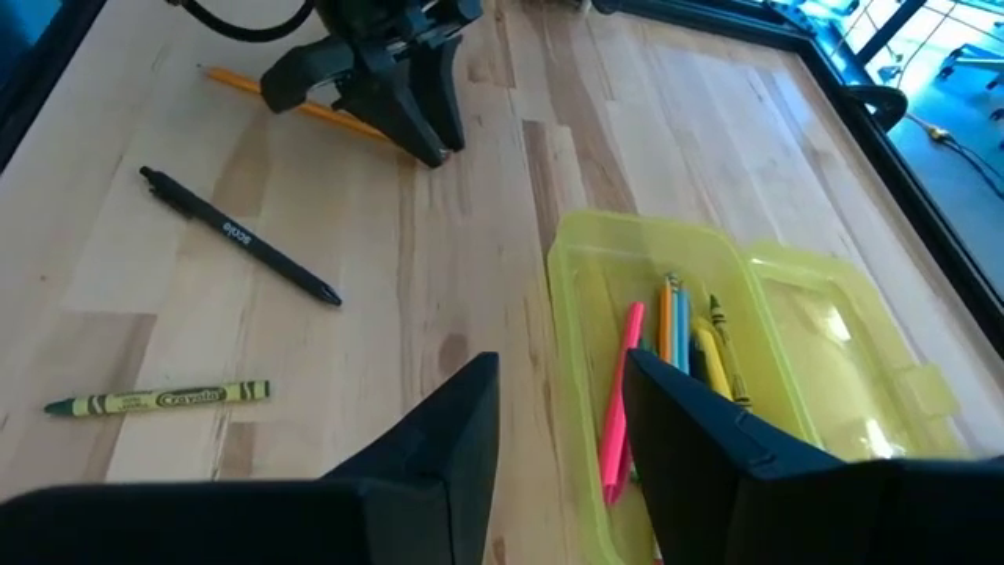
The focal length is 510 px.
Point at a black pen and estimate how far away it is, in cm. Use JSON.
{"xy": [168, 190], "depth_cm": 29.7}
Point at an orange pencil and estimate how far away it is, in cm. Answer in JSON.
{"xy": [221, 76], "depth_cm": 36.2}
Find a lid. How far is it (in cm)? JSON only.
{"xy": [849, 358], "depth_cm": 38.6}
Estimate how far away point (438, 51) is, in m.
0.357
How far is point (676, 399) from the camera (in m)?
0.077
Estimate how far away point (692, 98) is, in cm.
53.0
